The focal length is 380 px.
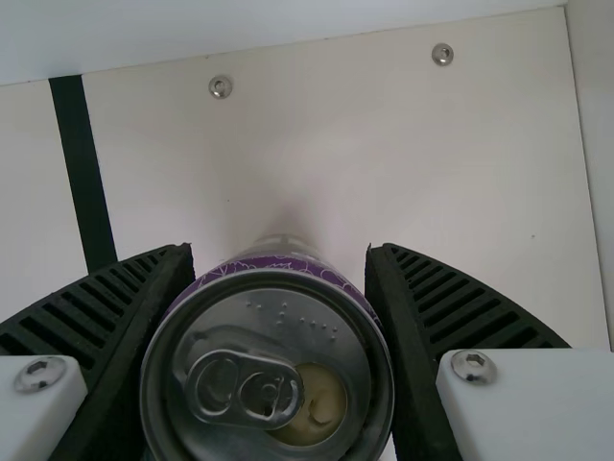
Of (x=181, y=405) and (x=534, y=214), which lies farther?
(x=534, y=214)

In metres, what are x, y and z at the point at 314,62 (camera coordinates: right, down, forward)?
(0.004, -0.102, 0.229)

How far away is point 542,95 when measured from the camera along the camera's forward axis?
239 millimetres

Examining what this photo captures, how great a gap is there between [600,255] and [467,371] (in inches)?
9.75

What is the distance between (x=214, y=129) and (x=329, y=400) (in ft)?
0.61

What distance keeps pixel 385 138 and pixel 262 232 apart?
0.10 metres

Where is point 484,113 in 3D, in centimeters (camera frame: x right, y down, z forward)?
(11.2, -7.3, 23.7)

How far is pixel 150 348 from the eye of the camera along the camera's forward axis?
7.6 cm

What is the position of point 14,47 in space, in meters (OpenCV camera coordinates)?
(-0.143, -0.089, 0.182)

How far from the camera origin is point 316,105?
0.754 feet

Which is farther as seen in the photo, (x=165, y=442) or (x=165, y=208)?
(x=165, y=208)

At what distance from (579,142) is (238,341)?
264 mm

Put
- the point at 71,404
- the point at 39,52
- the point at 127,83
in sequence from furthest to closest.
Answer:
the point at 127,83, the point at 39,52, the point at 71,404

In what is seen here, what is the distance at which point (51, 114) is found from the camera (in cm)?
22.0

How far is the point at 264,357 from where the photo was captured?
7.5 cm

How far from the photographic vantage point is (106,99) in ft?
0.73

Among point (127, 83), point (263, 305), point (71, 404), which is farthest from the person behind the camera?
point (127, 83)

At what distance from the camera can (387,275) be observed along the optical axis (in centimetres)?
10.0

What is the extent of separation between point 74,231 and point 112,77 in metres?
0.10

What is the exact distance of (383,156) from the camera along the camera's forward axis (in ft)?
0.77

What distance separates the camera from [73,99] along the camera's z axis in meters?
0.22

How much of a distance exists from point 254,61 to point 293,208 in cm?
9.2

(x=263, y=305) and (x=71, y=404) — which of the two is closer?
(x=71, y=404)
